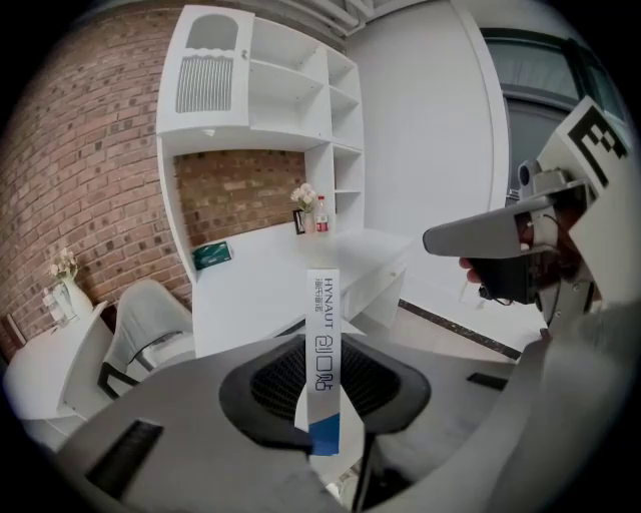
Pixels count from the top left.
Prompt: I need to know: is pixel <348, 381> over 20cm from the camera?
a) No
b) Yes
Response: a) No

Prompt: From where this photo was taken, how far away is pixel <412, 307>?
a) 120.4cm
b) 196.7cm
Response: a) 120.4cm

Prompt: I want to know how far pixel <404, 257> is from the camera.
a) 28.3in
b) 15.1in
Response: a) 28.3in

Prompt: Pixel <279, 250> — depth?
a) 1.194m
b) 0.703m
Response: b) 0.703m

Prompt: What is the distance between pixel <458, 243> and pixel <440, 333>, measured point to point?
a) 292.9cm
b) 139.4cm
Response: b) 139.4cm

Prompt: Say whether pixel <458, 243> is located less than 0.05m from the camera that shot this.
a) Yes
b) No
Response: b) No

